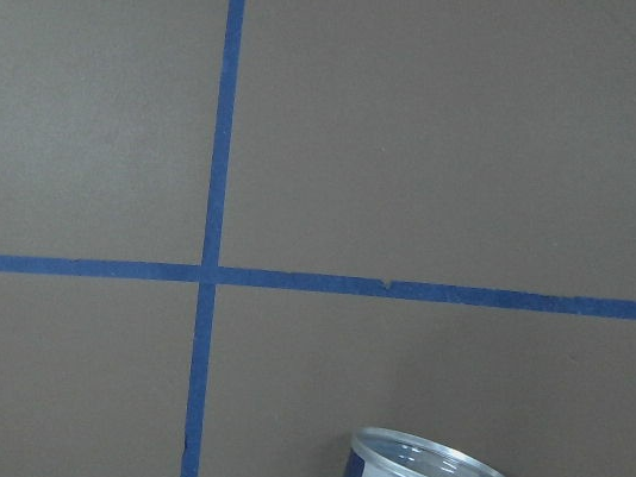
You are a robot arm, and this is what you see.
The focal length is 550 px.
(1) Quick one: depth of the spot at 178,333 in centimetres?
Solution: From the viewpoint of this photo, the spot at 178,333 is 32.1 centimetres away.
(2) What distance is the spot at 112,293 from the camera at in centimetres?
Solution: The z-distance from the camera to the spot at 112,293 is 32.8 centimetres.
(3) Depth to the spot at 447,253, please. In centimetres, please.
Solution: The spot at 447,253 has a depth from the camera of 31.1 centimetres.
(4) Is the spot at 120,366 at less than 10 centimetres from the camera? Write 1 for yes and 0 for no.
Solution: 0
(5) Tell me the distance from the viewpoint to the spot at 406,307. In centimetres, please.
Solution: The spot at 406,307 has a depth from the camera of 30.9 centimetres.
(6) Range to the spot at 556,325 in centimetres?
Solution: The distance between the camera and the spot at 556,325 comes out to 30.0 centimetres.
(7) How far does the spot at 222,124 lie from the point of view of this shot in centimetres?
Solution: The distance from the camera to the spot at 222,124 is 33.4 centimetres.
